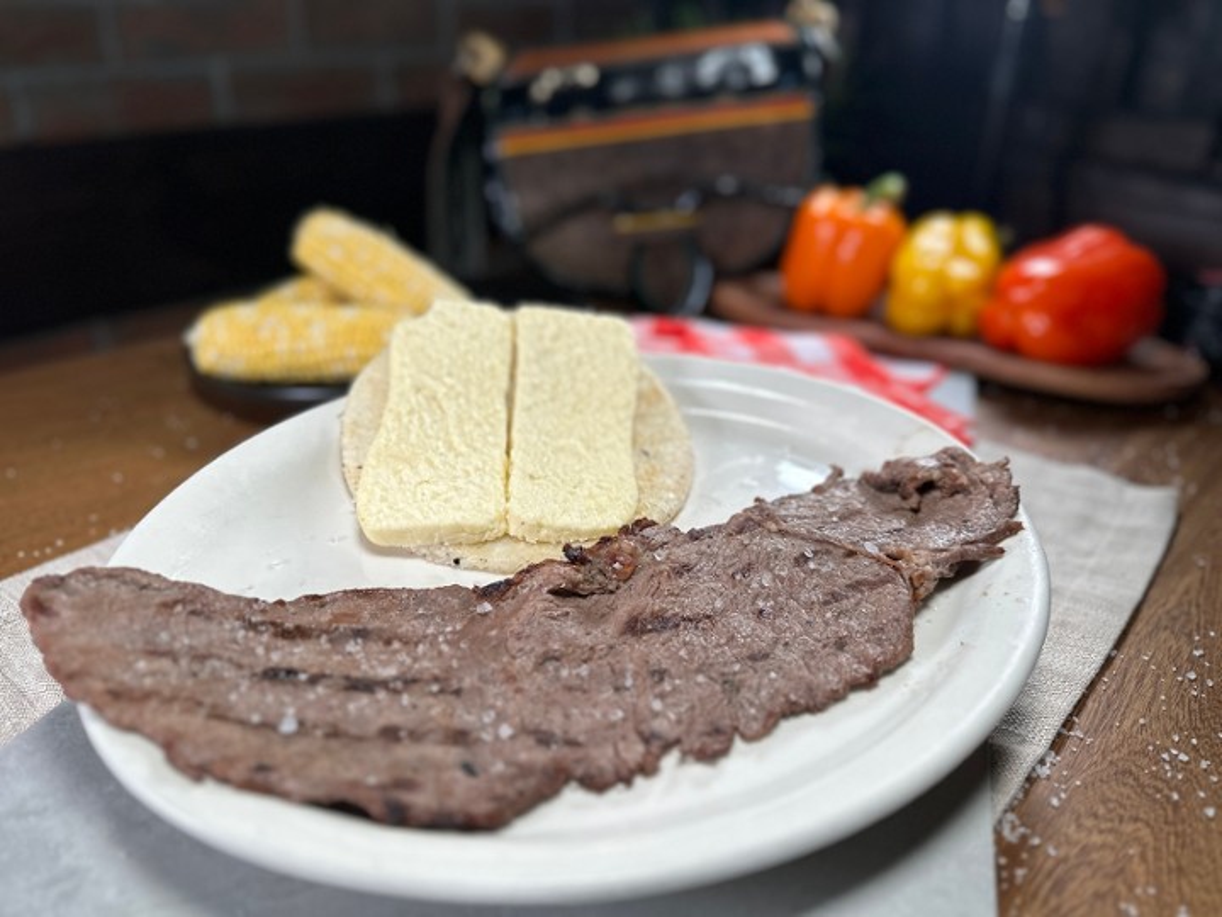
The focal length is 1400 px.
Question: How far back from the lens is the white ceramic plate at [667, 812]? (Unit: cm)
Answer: approx. 39.6 cm

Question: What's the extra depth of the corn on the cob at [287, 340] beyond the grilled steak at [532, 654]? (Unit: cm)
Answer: approx. 22.5 cm

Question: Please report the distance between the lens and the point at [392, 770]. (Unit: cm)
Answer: approx. 39.1 cm

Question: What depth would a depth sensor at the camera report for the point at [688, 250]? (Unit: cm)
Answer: approx. 83.3 cm

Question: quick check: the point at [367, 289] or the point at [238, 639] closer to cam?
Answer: the point at [238, 639]

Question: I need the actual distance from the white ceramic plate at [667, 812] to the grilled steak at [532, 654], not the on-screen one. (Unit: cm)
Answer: approx. 6.4 cm

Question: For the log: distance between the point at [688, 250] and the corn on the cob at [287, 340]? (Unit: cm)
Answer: approx. 27.6 cm

